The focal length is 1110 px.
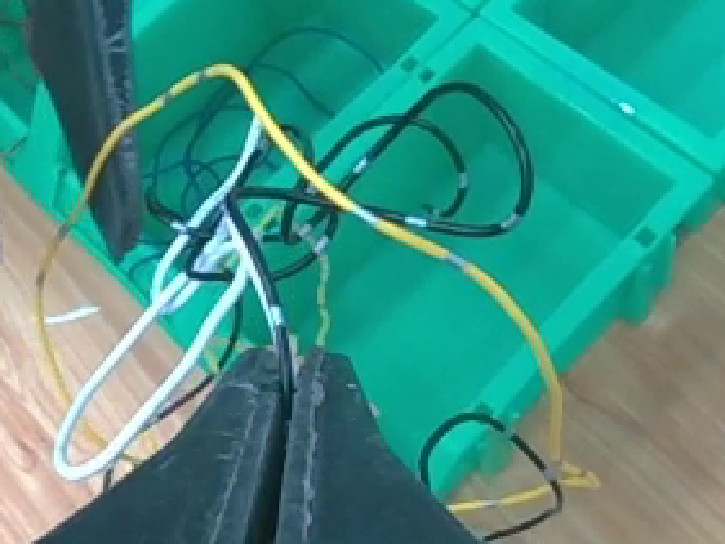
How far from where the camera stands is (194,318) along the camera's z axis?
459 mm

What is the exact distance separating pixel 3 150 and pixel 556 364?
28.1cm

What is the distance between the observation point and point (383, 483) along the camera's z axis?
98 millimetres

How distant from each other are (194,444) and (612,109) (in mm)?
350

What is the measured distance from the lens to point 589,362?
0.470m

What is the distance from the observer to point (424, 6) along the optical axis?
0.464 meters

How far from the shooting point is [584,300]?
0.398 m

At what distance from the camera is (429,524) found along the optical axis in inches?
3.46

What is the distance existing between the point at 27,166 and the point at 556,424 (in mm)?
266

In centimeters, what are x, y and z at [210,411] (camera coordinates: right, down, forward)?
(-1.6, 1.5, 11.8)

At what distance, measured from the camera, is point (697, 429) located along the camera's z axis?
451 millimetres

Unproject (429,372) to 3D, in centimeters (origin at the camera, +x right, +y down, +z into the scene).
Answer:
(2.8, 4.3, 47.9)

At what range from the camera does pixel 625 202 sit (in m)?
0.458

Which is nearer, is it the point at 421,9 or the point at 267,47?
the point at 421,9

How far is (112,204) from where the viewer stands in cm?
20.9

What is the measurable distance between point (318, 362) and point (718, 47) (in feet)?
1.428

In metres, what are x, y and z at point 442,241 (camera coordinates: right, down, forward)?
(0.035, -0.014, 0.499)

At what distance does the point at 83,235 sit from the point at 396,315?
5.74 inches

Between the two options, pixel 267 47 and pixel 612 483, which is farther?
pixel 267 47

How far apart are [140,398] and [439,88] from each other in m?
0.192
